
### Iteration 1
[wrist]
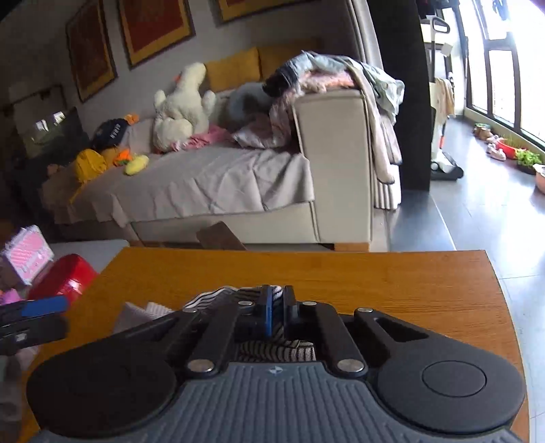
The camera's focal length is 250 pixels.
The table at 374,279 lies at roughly twenty-five centimetres from the camera.
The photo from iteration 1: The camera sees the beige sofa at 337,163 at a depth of eighty-one centimetres.

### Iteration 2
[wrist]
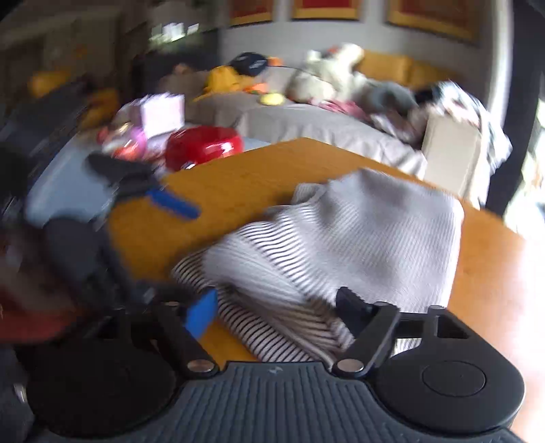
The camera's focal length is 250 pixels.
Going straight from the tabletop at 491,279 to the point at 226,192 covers thirty-eight centimetres.
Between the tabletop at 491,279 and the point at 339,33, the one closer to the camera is the tabletop at 491,279.
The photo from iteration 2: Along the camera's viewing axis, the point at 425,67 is one hundred twenty-two centimetres out.
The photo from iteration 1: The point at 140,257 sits thirty-eight centimetres from the camera.
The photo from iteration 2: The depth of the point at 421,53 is one hundred twenty-three centimetres.
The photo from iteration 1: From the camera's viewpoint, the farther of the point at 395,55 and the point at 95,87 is the point at 95,87.
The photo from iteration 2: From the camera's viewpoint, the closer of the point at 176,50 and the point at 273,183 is the point at 273,183.
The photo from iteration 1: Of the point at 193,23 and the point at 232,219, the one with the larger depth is the point at 193,23.
